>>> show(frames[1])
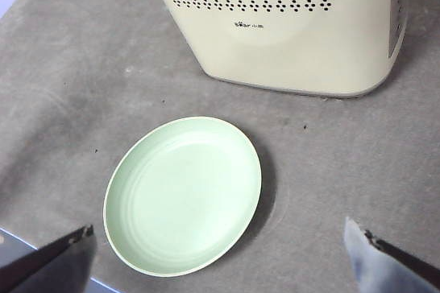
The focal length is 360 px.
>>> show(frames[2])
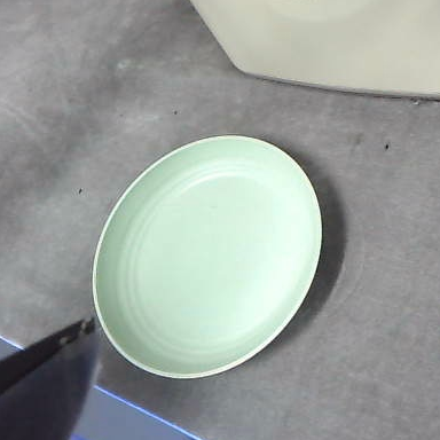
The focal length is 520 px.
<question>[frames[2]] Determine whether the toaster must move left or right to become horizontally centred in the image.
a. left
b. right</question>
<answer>a</answer>
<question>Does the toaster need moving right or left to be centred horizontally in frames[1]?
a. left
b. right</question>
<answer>a</answer>
